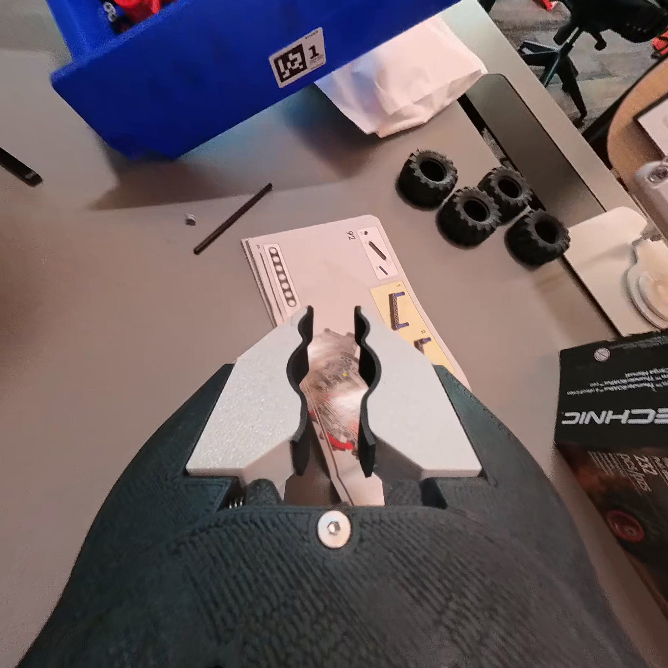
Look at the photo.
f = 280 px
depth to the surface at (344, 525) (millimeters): 51
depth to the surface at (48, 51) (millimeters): 250
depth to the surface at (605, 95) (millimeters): 1977
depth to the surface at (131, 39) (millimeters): 150
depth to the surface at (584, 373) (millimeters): 241
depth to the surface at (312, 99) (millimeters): 305
